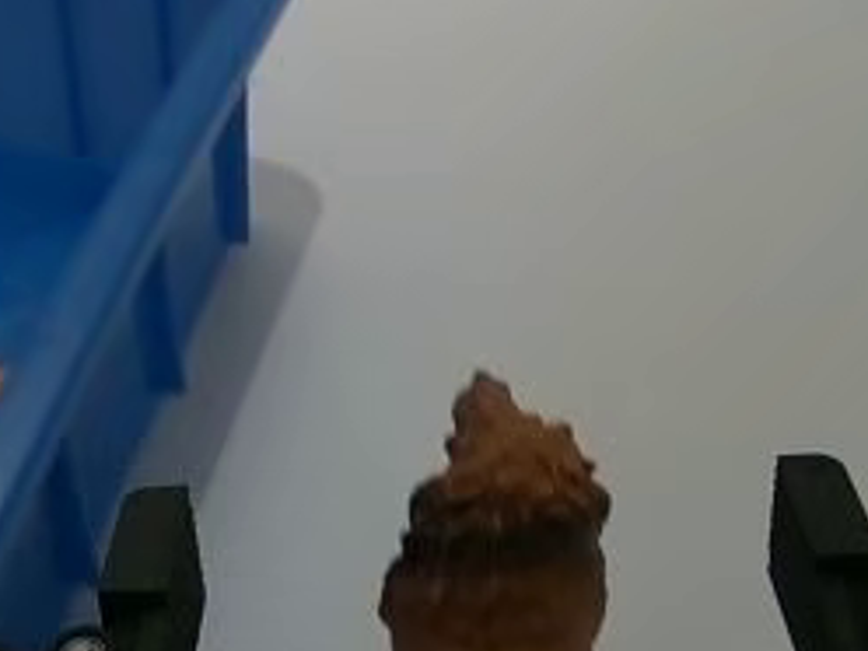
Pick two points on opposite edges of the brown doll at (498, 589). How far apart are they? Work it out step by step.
True span: about 3.3 cm
Edge pixels: (384, 585), (604, 593)
Span in pixels = sqrt((604 - 384)^2 + (593 - 585)^2) = 220 px
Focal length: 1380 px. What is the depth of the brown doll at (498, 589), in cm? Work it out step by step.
Depth = focal length * true span / span in pixels = 1380 * 3.3 / 220 = 20.7 cm
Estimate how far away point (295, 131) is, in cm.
35.9
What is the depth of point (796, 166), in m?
0.366
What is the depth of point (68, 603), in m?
0.249
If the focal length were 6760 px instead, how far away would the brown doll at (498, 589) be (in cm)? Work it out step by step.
Depth = focal length * true span / span in pixels = 6760 * 3.3 / 220 = 101.4 cm
